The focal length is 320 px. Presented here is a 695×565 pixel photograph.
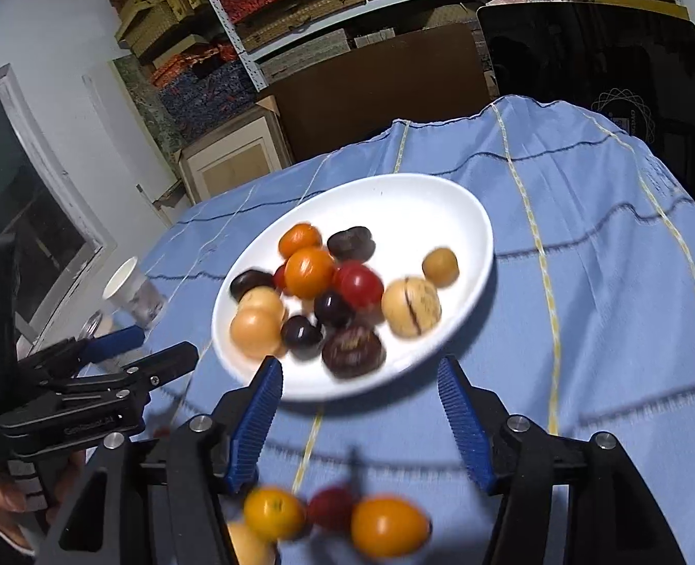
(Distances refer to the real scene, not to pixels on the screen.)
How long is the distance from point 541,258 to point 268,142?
4.166 ft

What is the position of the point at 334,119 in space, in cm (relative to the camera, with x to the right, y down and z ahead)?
(-5.7, -65.3, 116.1)

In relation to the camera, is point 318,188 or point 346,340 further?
point 318,188

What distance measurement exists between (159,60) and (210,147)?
657 mm

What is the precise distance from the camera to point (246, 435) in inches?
3.12

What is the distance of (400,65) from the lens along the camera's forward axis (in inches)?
37.57

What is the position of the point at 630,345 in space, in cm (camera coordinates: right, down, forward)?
(17.6, 4.0, 13.6)

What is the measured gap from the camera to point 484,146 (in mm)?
347

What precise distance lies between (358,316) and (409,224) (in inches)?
4.77

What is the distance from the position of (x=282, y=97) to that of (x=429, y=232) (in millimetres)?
1172

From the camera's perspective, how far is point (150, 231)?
4.455ft

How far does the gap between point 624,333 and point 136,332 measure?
1.171 feet

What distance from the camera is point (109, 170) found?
44.07 inches

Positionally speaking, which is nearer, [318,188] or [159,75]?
[318,188]

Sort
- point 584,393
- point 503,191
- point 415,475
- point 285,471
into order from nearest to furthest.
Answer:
point 584,393
point 415,475
point 285,471
point 503,191

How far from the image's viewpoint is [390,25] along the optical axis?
3.041ft

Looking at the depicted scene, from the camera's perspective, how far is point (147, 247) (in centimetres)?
134.8

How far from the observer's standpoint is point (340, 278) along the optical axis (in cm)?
23.4

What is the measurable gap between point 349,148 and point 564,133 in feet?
1.176

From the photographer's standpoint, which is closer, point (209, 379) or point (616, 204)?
point (616, 204)

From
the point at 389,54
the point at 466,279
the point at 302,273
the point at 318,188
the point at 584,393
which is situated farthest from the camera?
the point at 389,54

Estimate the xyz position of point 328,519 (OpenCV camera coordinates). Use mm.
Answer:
(-12, 127, 135)

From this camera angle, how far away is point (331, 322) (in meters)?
0.228
